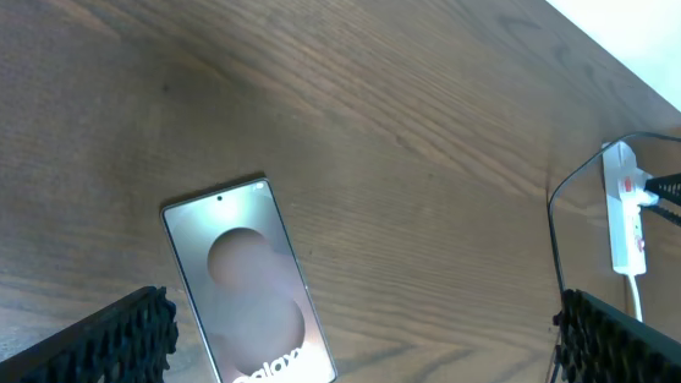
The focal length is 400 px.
Would the gripper have to move left or right to meet the phone at (247, 291)?
1: left
2: right
1: left
Along the gripper's axis, how far is the phone at (247, 291) ahead of the jaws?
1: 0.075 m
2: 0.040 m
3: 0.142 m
4: 0.269 m
3: 0.142 m
